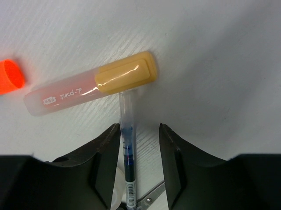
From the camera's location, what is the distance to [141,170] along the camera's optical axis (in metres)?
0.17

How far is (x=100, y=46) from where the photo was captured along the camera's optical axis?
5.40 inches

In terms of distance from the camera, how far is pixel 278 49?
0.12 metres

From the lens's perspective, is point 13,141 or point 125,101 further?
point 13,141

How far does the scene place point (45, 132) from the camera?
0.558 ft

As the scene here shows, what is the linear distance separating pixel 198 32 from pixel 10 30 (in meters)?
0.15

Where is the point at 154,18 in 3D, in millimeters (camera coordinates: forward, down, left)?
(125, -63, -12)

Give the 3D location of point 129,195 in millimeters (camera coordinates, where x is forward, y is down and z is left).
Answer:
(172, 91, 9)

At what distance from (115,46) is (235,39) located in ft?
0.29

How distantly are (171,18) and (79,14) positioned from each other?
70mm

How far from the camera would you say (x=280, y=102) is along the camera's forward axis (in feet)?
0.42

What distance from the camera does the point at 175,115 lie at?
0.14 m

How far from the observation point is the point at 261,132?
0.14m

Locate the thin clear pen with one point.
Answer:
(127,144)

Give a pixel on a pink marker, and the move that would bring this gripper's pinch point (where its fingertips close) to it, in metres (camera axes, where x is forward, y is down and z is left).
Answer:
[74, 94], offset (-0.008, -0.029, 0.052)

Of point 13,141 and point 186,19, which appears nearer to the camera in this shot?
point 186,19

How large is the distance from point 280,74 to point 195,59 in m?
0.06

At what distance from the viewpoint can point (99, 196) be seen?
0.254ft

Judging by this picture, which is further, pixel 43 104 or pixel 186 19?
pixel 43 104
